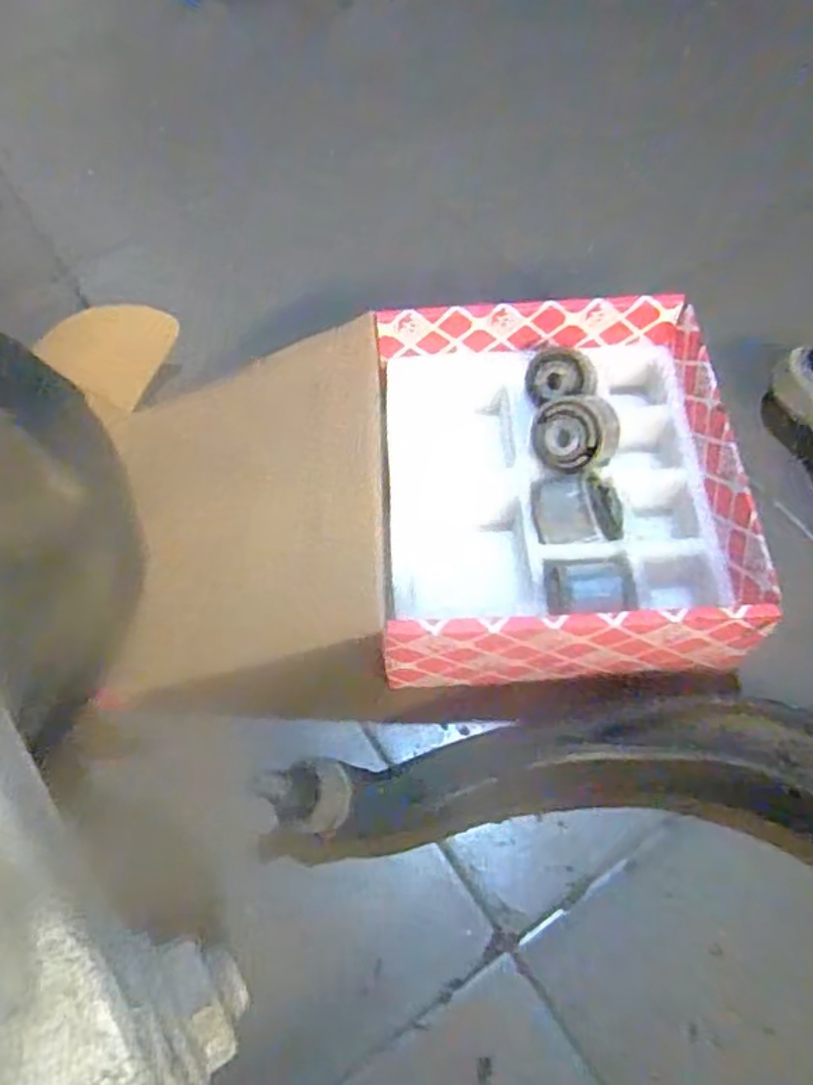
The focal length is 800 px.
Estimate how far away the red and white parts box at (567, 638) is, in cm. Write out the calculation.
Edge pixels: (387, 623), (779, 620)
True size ≈ 25.5 cm
Size in the image = √((779 − 387)² + (623 − 620)²) = 392 px
Distance = focal length × true size ÷ size in the image = 800 × 25.5 ÷ 392 = 52.0 cm
